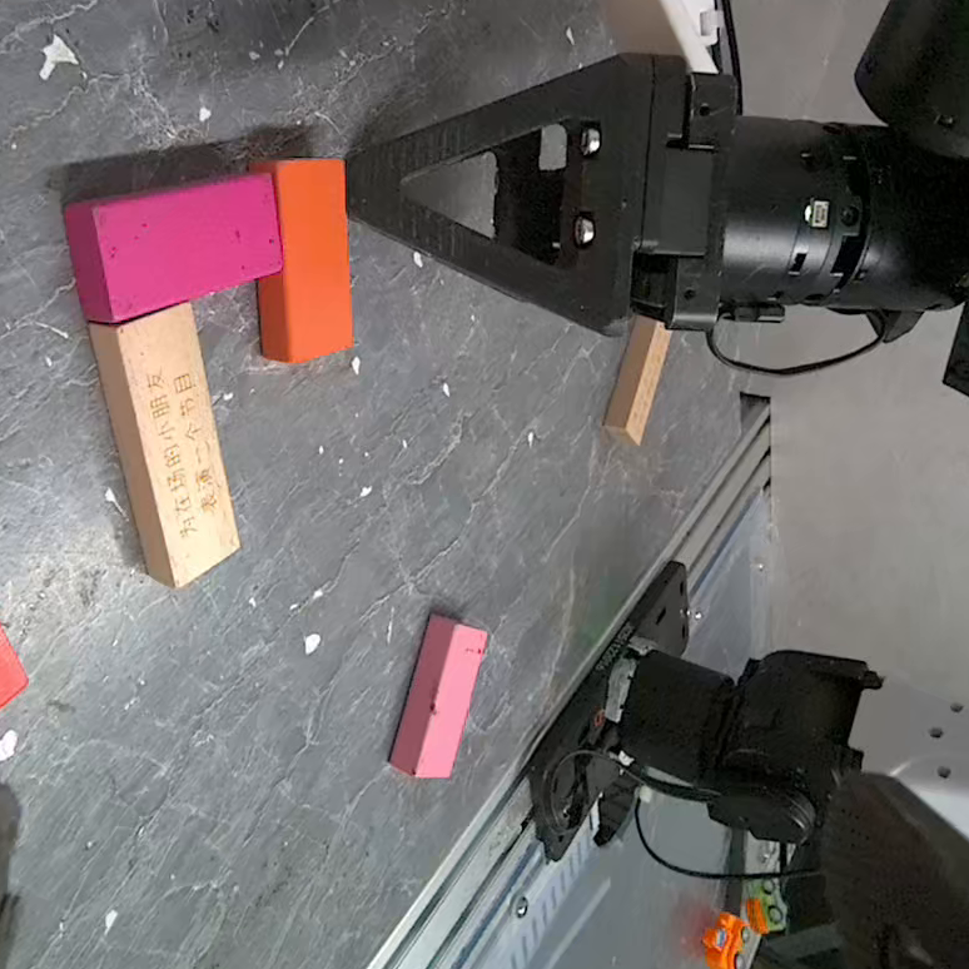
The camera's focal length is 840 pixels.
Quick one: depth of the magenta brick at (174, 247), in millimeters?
224
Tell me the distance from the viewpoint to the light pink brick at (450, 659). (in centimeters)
35.2
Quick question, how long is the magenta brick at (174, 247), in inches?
2.4
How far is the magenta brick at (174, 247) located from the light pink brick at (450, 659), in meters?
0.208
